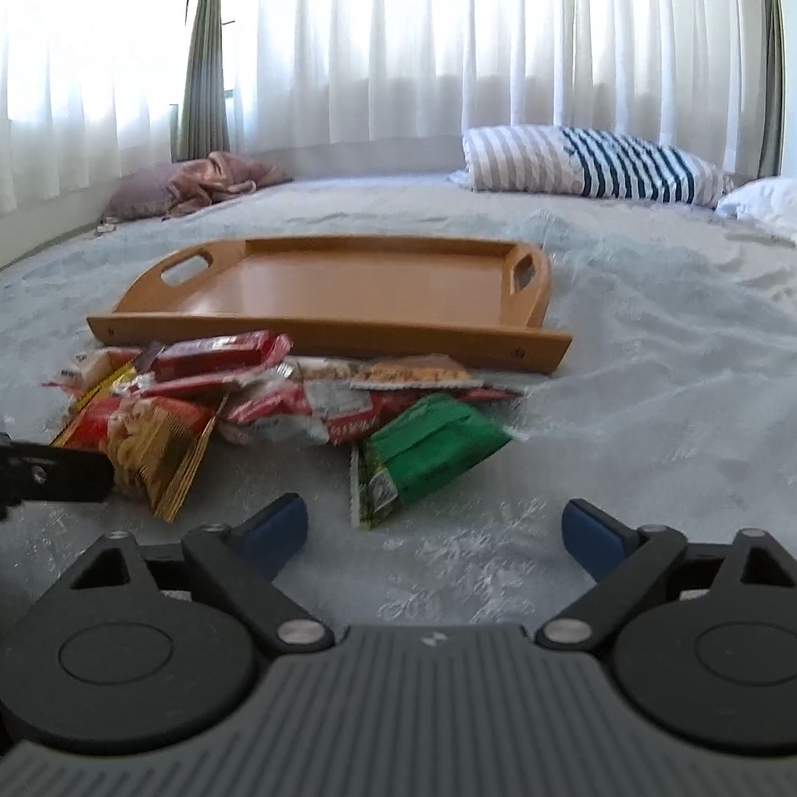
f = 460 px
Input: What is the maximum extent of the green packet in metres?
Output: 0.060
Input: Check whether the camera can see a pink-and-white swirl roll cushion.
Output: no
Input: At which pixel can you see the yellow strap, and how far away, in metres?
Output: not found
